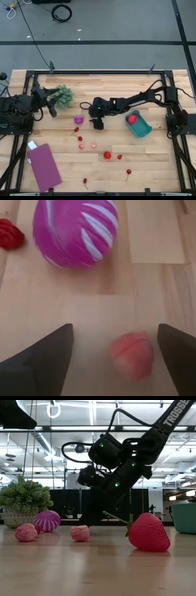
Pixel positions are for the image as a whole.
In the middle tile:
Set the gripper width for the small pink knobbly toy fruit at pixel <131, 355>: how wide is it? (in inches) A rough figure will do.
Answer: 1 inch.
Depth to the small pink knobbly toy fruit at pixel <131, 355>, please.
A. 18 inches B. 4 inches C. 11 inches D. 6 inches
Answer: B.
